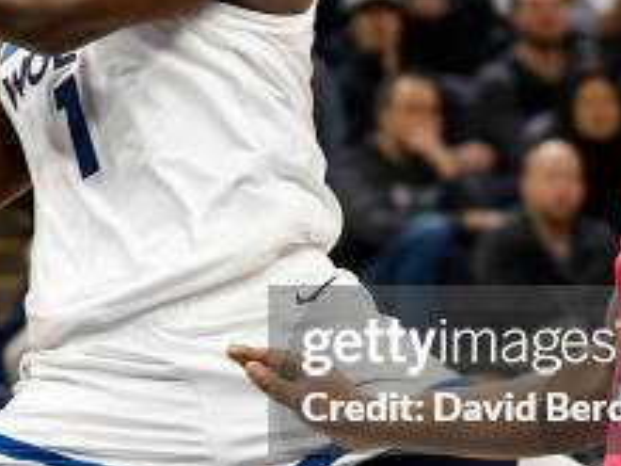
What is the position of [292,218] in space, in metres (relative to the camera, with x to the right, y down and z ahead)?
(-0.03, -0.03, 5.39)

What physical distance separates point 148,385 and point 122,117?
49 centimetres

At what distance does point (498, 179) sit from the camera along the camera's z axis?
41.3 feet

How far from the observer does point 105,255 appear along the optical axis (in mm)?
5376

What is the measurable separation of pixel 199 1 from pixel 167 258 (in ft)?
1.51

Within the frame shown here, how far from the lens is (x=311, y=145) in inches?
218

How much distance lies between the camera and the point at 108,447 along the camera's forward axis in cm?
529

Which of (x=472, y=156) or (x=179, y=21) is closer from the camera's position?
(x=179, y=21)

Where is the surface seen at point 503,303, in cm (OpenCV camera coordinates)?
(37, 13, 578)

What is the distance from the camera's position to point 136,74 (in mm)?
5409

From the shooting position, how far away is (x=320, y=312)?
5.34 m

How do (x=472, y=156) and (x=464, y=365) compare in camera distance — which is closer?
(x=464, y=365)

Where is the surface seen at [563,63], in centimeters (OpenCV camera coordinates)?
(110, -74, 1326)

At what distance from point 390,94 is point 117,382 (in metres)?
7.07

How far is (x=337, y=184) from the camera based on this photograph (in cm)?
1191

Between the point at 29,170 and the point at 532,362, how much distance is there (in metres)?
1.05

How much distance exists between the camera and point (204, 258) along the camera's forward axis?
531cm

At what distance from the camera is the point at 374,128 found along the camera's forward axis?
12.7 metres

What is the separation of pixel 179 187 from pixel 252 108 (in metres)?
0.21

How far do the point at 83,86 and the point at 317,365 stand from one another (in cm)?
68
